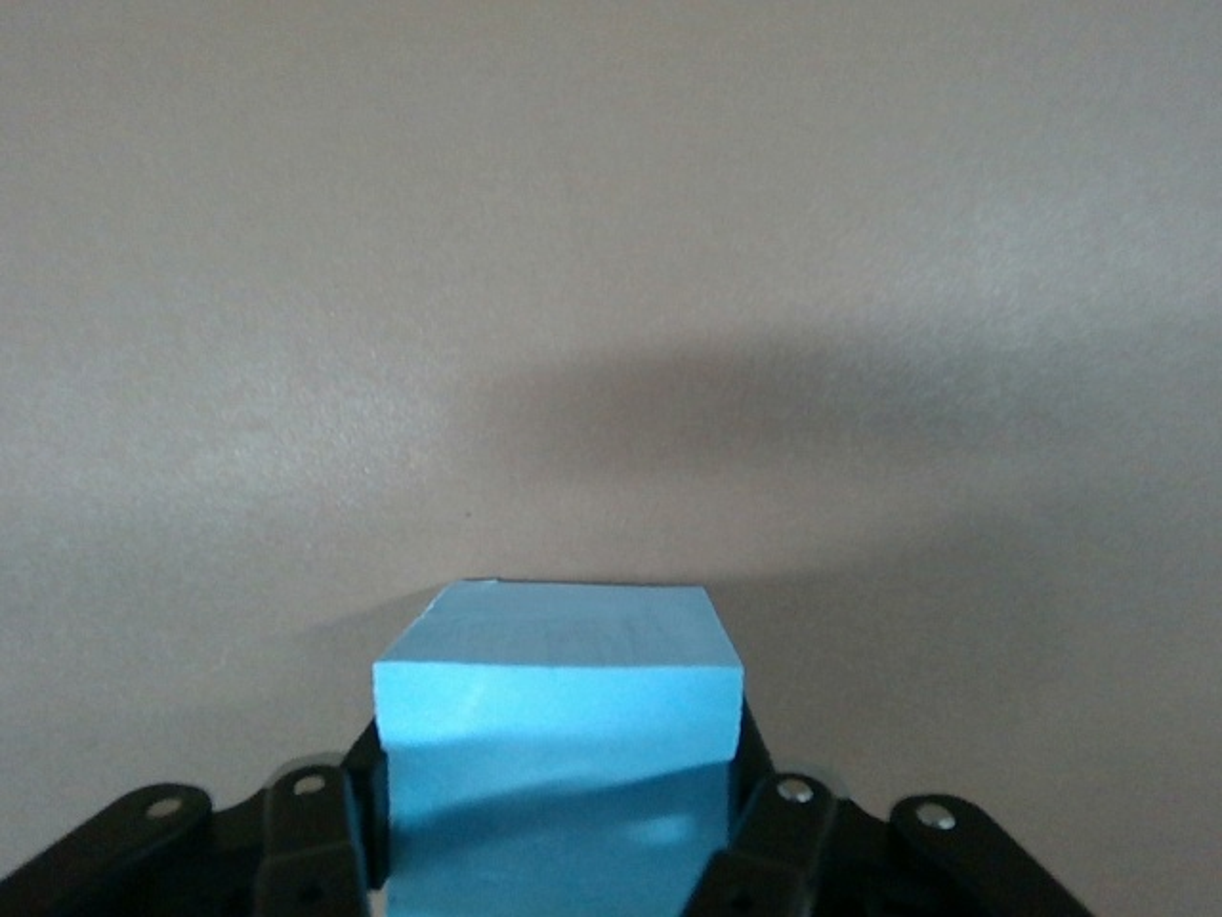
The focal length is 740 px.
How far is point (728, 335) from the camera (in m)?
0.179
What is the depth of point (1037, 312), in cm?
18.3
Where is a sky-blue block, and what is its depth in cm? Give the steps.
Pixel: (558, 717)
Edge pixels: (386, 748), (734, 748)
Apparent size = 734 - 386 = 348 px
Real size ≈ 6.0 cm
Distance from the camera = focal length × real size / apparent size = 740 × 6.0 / 348 = 12.8 cm
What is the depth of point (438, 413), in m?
0.177
